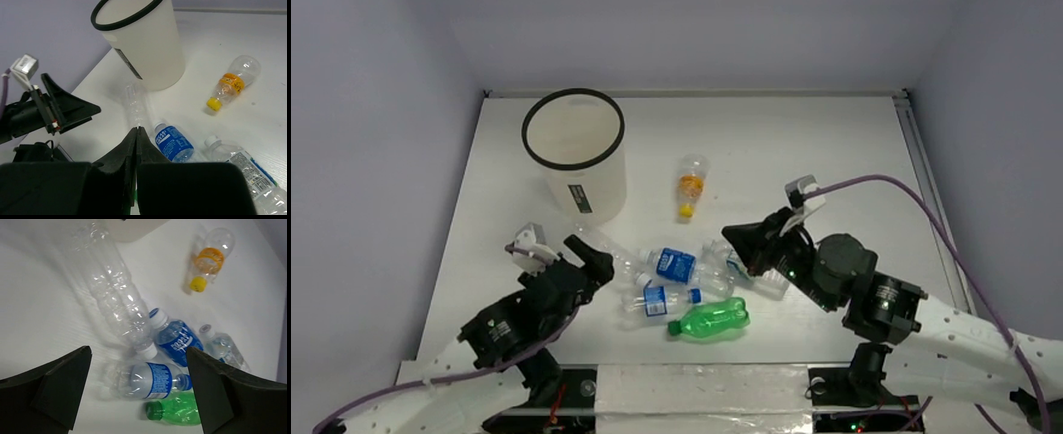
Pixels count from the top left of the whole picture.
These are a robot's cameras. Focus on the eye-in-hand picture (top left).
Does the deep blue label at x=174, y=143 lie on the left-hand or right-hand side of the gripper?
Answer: Right
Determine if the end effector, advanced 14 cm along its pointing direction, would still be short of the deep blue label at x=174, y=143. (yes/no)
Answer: No
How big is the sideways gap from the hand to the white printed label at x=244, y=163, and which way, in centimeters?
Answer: 17.5 cm right
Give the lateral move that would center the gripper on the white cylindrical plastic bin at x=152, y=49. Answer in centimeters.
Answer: 2.6 cm right
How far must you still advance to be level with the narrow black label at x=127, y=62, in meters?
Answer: 0.316 m
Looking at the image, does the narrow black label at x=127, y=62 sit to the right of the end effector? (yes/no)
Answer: No
